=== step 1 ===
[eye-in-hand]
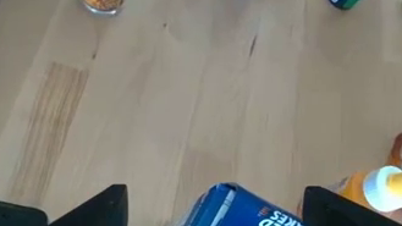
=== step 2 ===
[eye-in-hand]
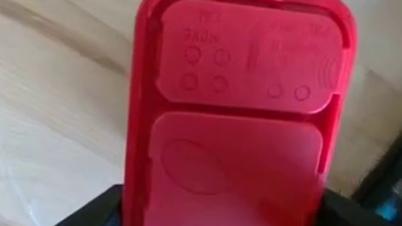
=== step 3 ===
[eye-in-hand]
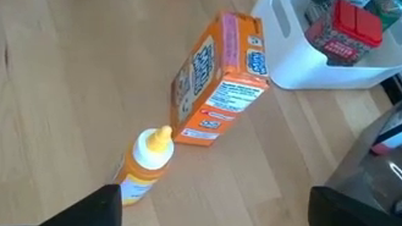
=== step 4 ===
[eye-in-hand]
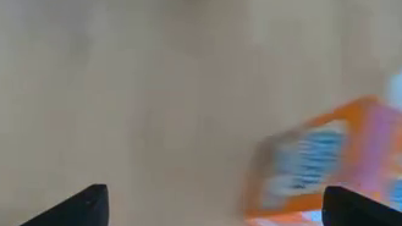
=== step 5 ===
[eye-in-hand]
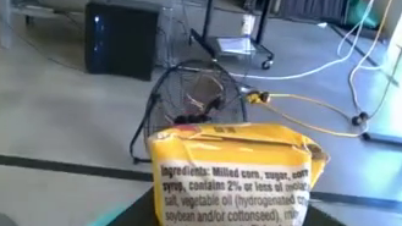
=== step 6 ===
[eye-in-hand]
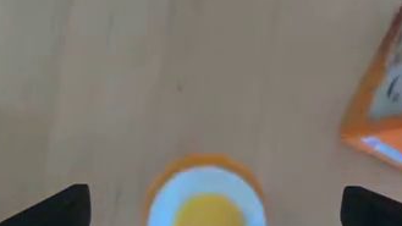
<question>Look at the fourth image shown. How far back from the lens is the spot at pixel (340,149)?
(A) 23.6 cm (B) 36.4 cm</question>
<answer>A</answer>
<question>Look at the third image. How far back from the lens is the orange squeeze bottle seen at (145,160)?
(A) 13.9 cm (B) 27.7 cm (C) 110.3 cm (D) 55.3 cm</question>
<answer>B</answer>
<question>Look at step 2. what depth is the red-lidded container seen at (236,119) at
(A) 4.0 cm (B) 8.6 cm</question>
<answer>B</answer>
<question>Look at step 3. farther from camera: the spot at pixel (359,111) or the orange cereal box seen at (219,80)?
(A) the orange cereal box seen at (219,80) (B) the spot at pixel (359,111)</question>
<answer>B</answer>
